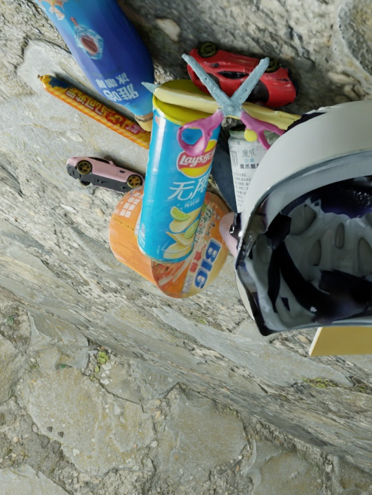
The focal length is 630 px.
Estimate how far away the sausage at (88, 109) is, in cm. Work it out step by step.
Edges: (39, 75), (149, 142)
True span ≈ 15.5 cm
Span in pixels = √((149 − 39)² + (142 − 75)²) = 129 px
Distance = focal length × true span / span in pixels = 630 × 15.5 / 129 = 75.7 cm
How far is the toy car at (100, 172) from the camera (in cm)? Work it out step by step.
Edges: (66, 166), (143, 181)
True span ≈ 11.3 cm
Span in pixels = √((143 − 66)² + (181 − 166)²) = 78 px
Distance = focal length × true span / span in pixels = 630 × 11.3 / 78 = 91.3 cm
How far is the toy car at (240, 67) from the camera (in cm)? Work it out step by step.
Edges: (187, 66), (296, 91)
True span ≈ 10.3 cm
Span in pixels = √((296 − 187)² + (91 − 66)²) = 112 px
Distance = focal length × true span / span in pixels = 630 × 10.3 / 112 = 57.9 cm
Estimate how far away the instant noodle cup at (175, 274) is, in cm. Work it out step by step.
Edges: (110, 247), (227, 248)
True span ≈ 16.2 cm
Span in pixels = √((227 − 110)² + (248 − 247)²) = 117 px
Distance = focal length × true span / span in pixels = 630 × 16.2 / 117 = 87.2 cm
